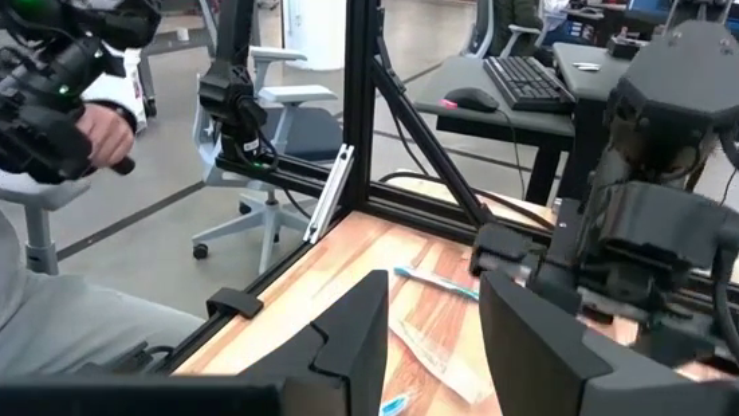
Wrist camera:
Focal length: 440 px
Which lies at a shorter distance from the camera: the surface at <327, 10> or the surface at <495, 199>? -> the surface at <495, 199>
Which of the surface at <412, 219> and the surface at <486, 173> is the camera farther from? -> the surface at <486, 173>
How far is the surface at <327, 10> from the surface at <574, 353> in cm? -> about 389.8 cm
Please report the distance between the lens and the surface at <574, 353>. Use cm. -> about 6.2 cm
